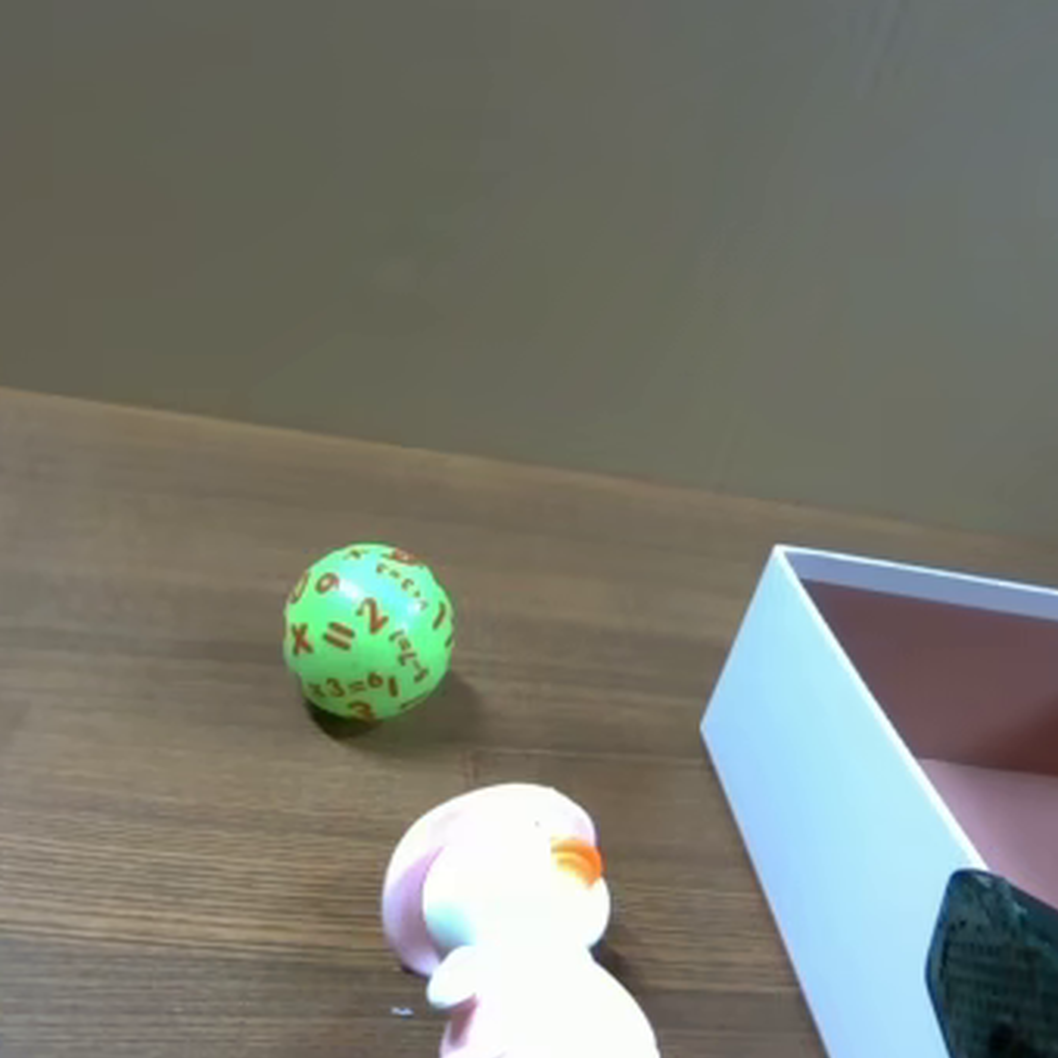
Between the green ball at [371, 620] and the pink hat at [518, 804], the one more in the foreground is the pink hat.
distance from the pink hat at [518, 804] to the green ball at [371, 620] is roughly 9.0 cm
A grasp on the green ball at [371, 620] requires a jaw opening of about 5.9 cm.
